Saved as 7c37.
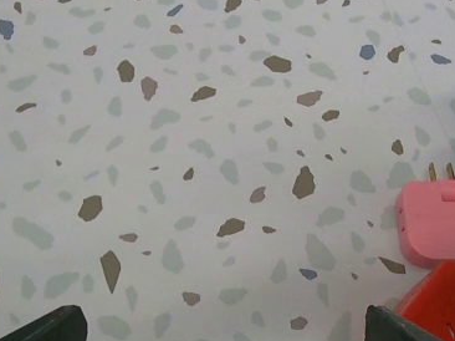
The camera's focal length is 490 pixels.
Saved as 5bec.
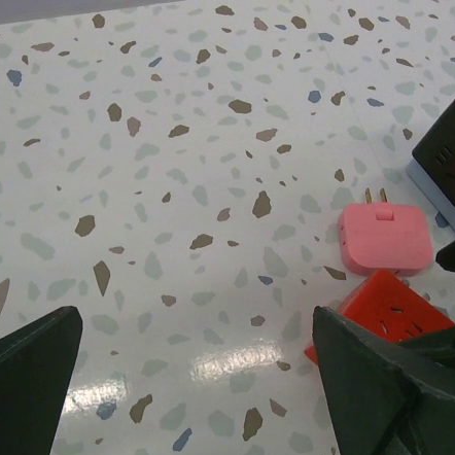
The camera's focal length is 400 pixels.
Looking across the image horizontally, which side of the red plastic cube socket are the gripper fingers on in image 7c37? Left.
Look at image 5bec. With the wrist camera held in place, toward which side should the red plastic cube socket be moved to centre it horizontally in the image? Left.
